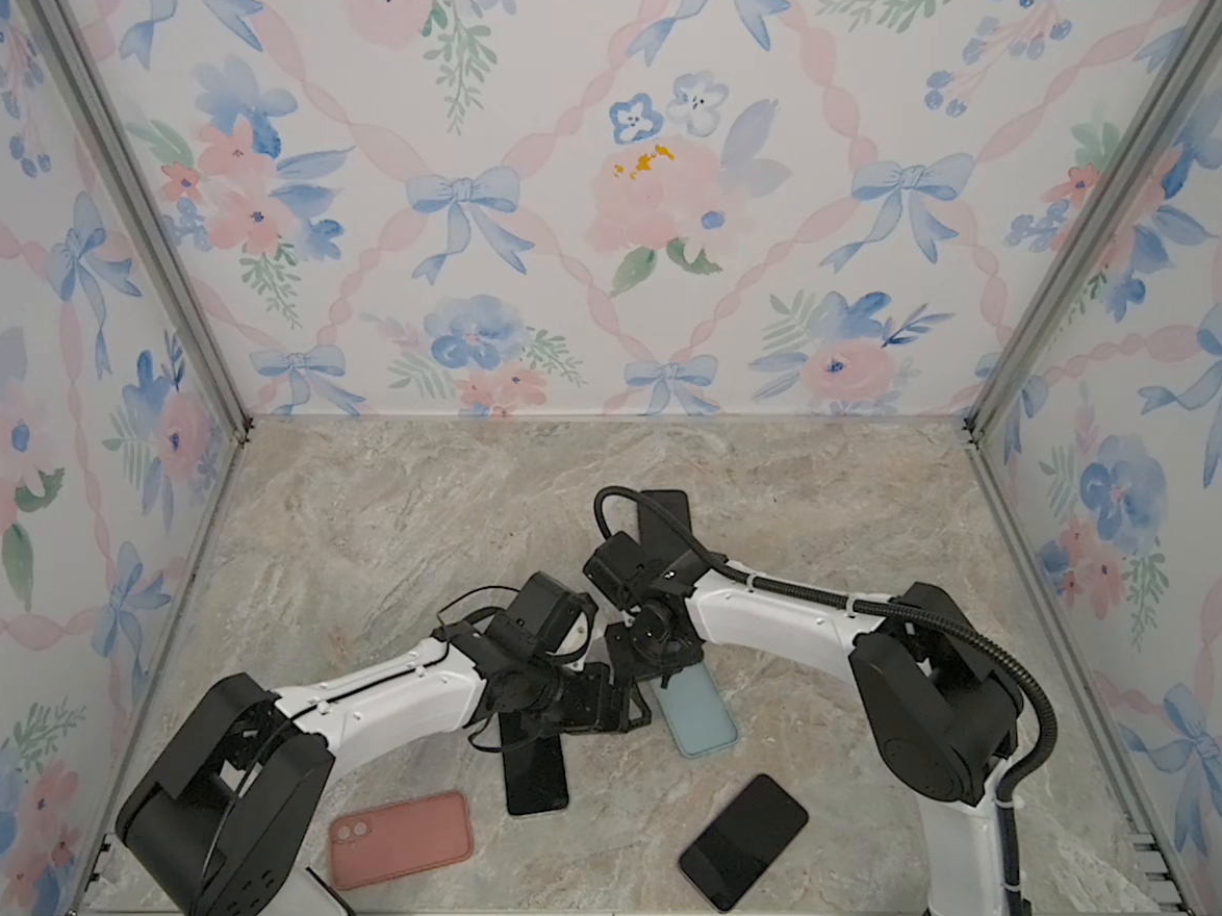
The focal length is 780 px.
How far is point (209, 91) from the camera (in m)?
0.877
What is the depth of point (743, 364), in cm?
120.1
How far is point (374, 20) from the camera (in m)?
0.831
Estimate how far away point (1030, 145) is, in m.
0.931
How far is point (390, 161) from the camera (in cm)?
95.0
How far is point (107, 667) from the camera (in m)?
0.931
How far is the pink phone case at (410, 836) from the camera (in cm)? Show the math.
Actual size ≈ 13.4 cm
Opposite edges: (348, 852), (471, 820)
Size in pixels = √((471 − 348)² + (852 − 820)²) = 127 px
Depth = focal length × actual size ÷ size in pixels = 780 × 13.4 ÷ 127 = 82.3 cm
